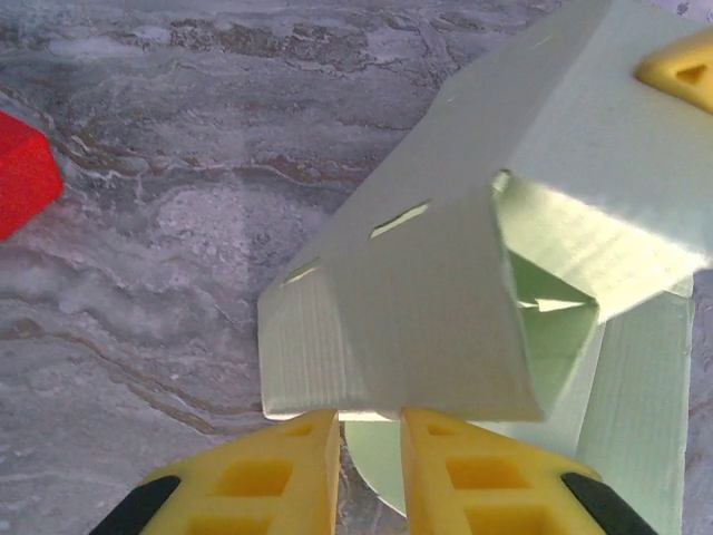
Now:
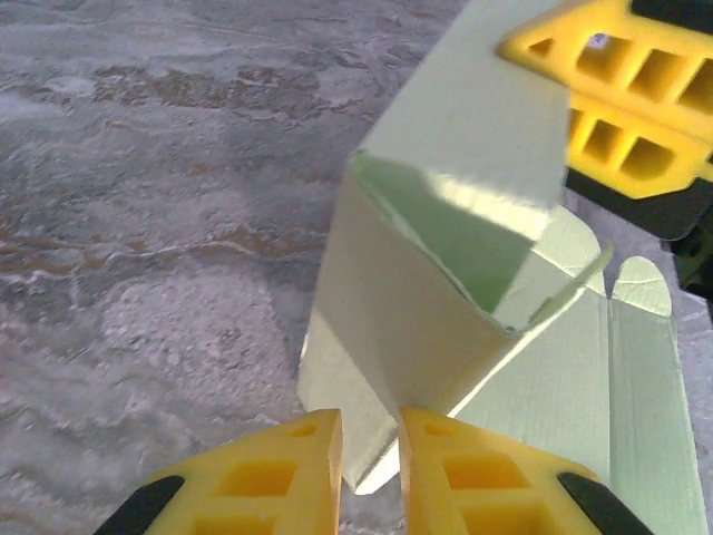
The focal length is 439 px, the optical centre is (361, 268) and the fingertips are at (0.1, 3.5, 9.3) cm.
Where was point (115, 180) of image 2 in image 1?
[179, 108]
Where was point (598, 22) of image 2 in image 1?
out of view
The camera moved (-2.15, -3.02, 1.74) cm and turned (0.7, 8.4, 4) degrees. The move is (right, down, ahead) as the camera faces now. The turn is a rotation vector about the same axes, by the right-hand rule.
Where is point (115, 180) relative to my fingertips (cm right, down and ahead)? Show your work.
In image 1: (179, 108)
Lens distortion: small
With the camera's turn undone = (179, 108) rotated by (-0.7, -8.4, -4) degrees = (87, 118)
Shift in y = 118 - 180 = -62 px
Pixels from centre = 118 - 268 = -150 px
Depth = (focal length × move down - pixels from centre × move ahead) / shift = (439 × (-3.02) - (-150) × 1.74) / (-62) = (-1325.78 - (-261)) / (-62) = -1064.78 / (-62) = 17.2 cm
Right of the camera = (x - centre x) × depth / focal length = (115 - 361) × 17.2 / 439 = -9.6 cm
Down from the camera = (y - centre y) × depth / focal length = (180 - 268) × 17.2 / 439 = -3.4 cm
From the fingertips = (right, down, depth) - fingertips = (-9.6, -3.4, 17.2) - (0.1, 3.5, 9.3) = (-9.7, -6.9, 7.9) cm
If I closed now, would that point be between the fingertips? no
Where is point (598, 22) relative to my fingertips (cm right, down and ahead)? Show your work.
In image 1: out of view, so can't triangulate
Depth ≈ 10.2 cm
Right of the camera = (x - centre x) × depth / focal length = (598 - 361) × 10.2 / 439 = 5.5 cm
Down from the camera = (y - centre y) × depth / focal length = (22 - 268) × 10.2 / 439 = -5.7 cm
From the fingertips = (right, down, depth) - fingertips = (5.5, -5.7, 10.2) - (0.1, 3.5, 9.3) = (5.4, -9.2, 0.9) cm
If I closed now, would that point be between the fingertips? no
